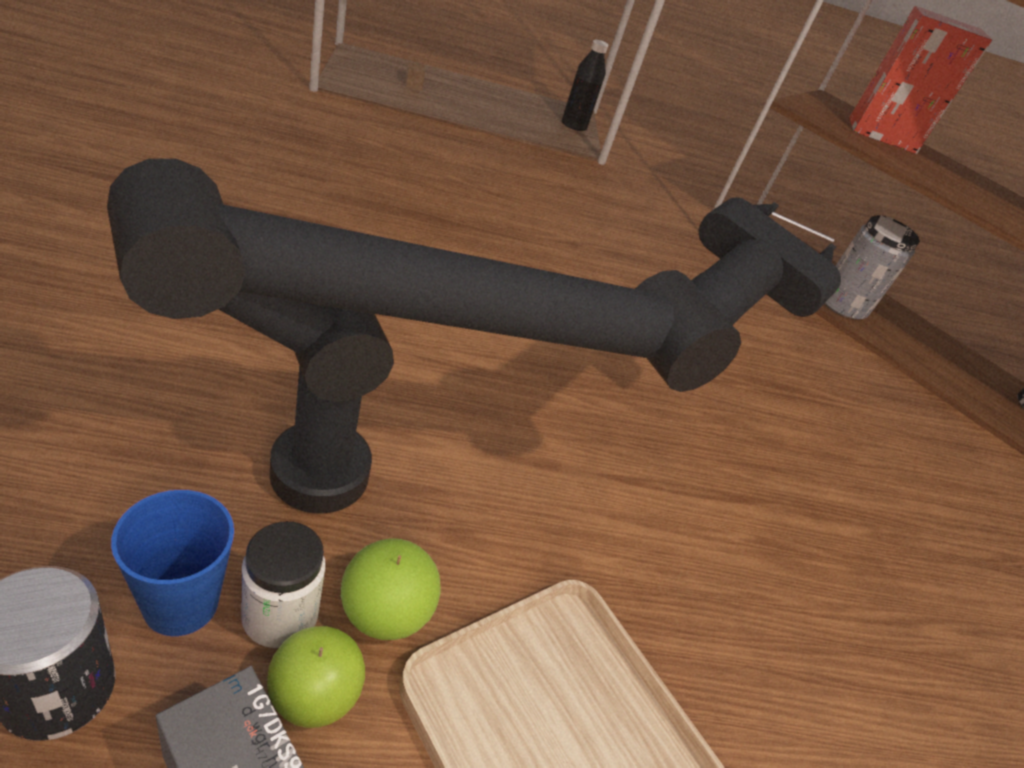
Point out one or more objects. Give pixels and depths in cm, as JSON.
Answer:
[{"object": "can", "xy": [52, 653], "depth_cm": 44.5}]

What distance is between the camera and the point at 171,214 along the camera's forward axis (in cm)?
43.9

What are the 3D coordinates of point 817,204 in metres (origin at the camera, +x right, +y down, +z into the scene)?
(0.646, -0.379, 1.546)

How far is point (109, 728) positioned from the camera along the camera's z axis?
521 millimetres

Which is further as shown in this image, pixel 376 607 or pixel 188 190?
pixel 376 607

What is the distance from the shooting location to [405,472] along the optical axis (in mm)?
754

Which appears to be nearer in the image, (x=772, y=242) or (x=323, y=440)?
(x=323, y=440)

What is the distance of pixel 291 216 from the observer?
1.03 m

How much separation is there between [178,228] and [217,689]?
0.30 metres

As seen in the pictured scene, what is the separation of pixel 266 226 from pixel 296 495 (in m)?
0.28

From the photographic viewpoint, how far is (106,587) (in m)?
0.59

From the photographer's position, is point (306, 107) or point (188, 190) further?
point (306, 107)

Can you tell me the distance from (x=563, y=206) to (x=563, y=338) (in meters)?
0.73

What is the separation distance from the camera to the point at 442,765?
0.54 meters

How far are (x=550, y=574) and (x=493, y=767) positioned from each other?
0.19 m

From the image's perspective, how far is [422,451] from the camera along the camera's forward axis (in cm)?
78.0

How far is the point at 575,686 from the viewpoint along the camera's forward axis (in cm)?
63.0

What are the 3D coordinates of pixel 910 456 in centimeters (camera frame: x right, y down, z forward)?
(54.1, 9.8, 99.2)
